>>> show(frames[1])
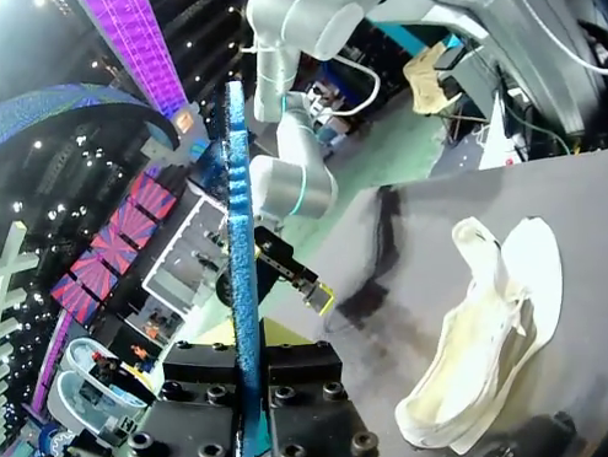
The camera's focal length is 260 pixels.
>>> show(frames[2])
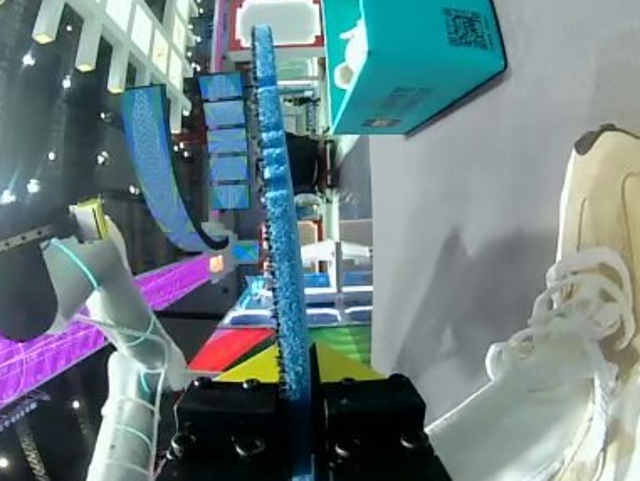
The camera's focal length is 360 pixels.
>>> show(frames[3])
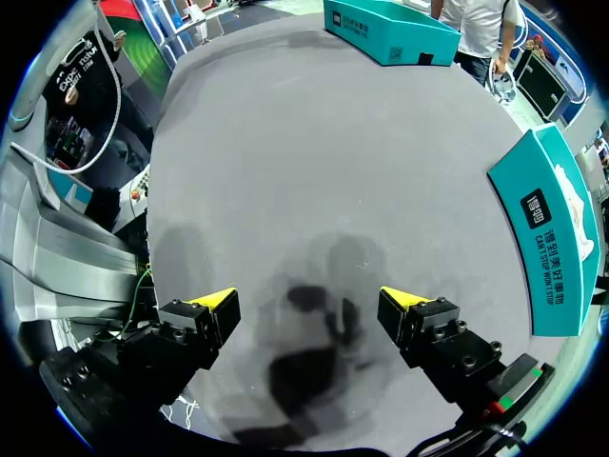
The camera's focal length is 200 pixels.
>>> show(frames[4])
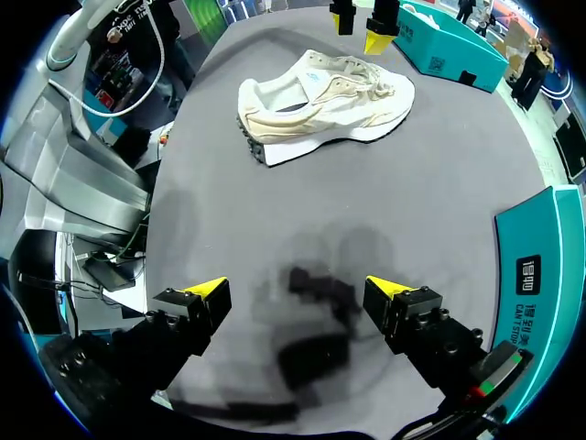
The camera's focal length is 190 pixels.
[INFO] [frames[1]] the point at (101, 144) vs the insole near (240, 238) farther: The point at (101, 144)
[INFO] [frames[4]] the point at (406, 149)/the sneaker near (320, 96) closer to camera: The sneaker near (320, 96)
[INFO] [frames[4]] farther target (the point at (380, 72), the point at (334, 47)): The point at (334, 47)
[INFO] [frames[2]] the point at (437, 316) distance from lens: 0.51 m
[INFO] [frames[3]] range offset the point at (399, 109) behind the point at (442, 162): 0.04 m
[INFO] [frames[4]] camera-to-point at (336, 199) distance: 0.25 m
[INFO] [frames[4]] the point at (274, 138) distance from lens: 0.25 m
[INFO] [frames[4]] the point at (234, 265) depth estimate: 0.25 m
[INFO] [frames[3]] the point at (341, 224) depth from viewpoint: 0.26 m
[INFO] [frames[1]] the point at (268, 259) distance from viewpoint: 0.31 m
